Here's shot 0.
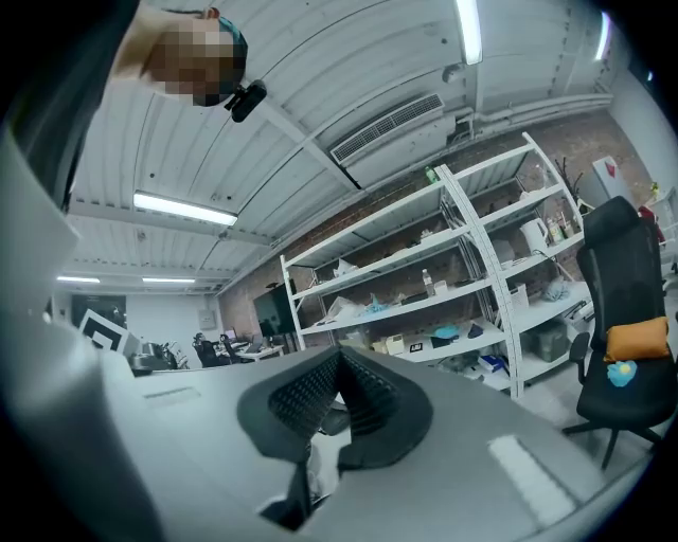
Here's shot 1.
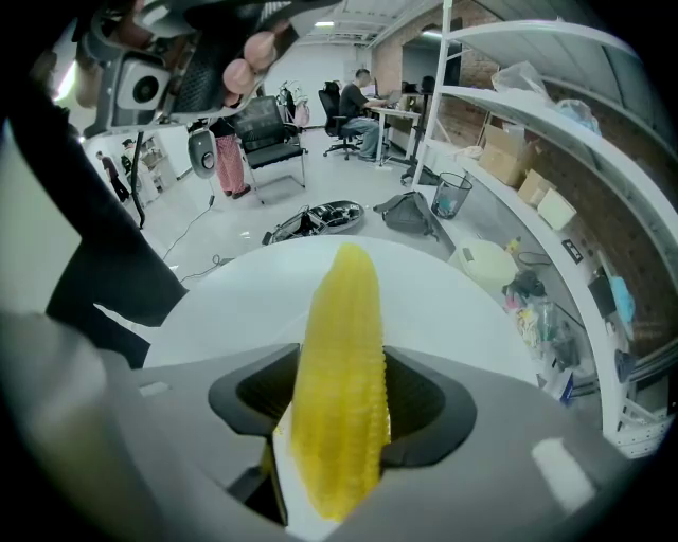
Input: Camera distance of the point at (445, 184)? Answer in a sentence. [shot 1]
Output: It's roughly 0.82 m from the lens.
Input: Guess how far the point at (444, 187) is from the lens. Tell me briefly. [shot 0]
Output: 1.11 m or so.
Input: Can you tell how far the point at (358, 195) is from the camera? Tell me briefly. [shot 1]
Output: About 1.46 m from the camera.
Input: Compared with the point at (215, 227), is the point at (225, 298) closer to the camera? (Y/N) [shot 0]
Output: N
